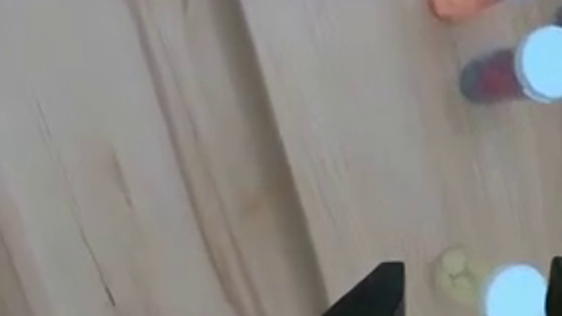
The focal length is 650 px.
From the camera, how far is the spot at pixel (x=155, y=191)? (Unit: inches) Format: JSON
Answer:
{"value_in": 12.1}
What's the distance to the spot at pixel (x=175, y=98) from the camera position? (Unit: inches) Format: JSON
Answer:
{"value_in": 12.2}
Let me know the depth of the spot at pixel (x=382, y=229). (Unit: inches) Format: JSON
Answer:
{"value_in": 10.9}
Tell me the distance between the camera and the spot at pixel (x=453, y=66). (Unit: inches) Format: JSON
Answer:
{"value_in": 11.0}
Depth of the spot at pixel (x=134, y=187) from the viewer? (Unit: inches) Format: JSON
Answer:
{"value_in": 12.1}
